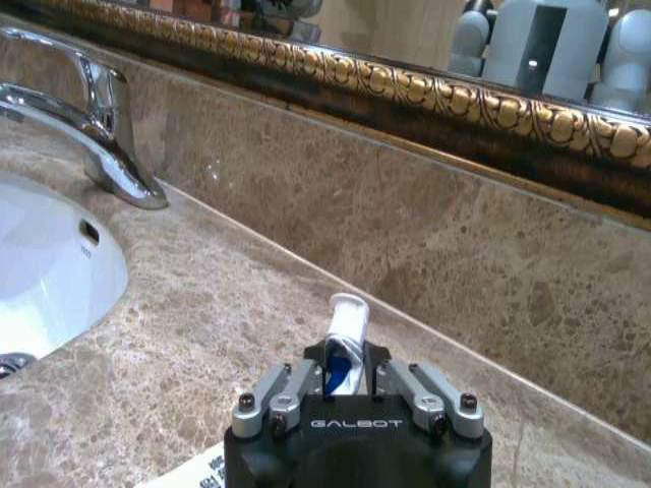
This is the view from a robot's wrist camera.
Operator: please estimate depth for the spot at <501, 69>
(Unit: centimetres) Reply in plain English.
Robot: The spot at <501, 69> has a depth from the camera of 99.1 cm.
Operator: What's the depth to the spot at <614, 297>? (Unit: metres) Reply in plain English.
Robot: From where the picture was taken, the spot at <614, 297> is about 0.261 m away.
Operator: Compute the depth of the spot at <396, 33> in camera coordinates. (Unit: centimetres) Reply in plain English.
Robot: The spot at <396, 33> sits 265.1 cm from the camera.
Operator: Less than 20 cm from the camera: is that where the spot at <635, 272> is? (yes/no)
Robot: No
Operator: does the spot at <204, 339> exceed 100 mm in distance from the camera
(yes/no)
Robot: Yes
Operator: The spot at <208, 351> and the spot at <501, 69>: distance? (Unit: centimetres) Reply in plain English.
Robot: The distance separating the spot at <208, 351> and the spot at <501, 69> is roughly 107.5 cm.
